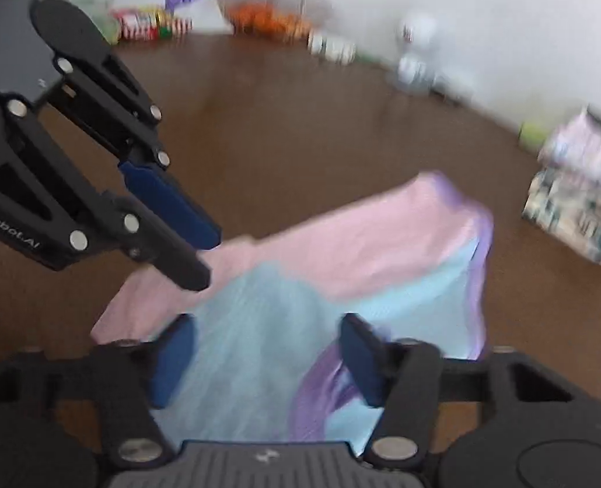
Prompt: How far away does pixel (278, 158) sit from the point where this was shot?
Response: roughly 41.5 centimetres

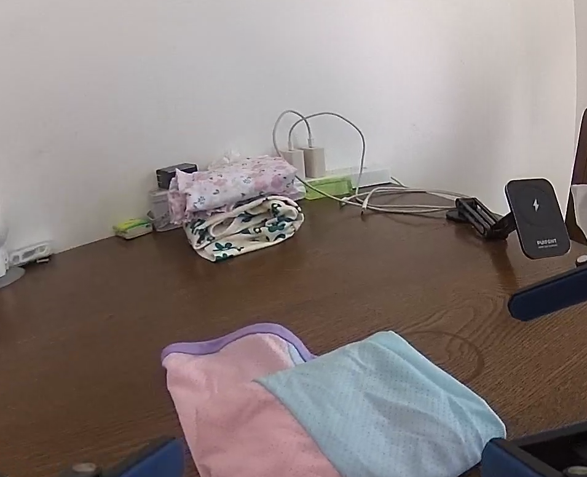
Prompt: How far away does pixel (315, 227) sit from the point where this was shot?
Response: roughly 65.3 centimetres

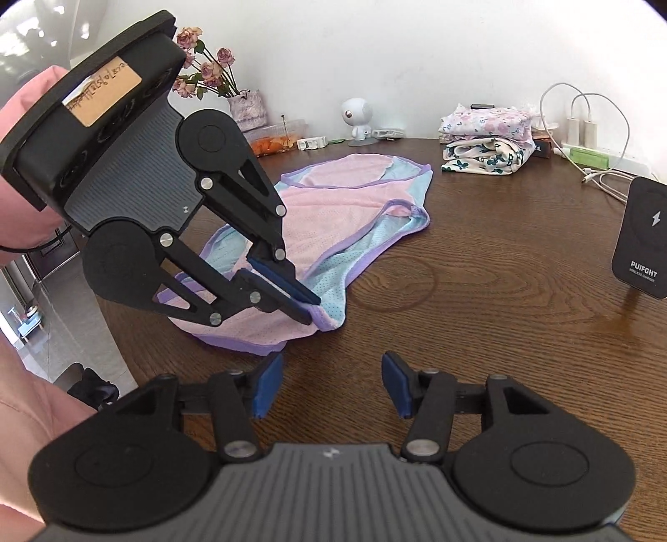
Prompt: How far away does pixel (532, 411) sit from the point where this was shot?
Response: roughly 6.6 centimetres

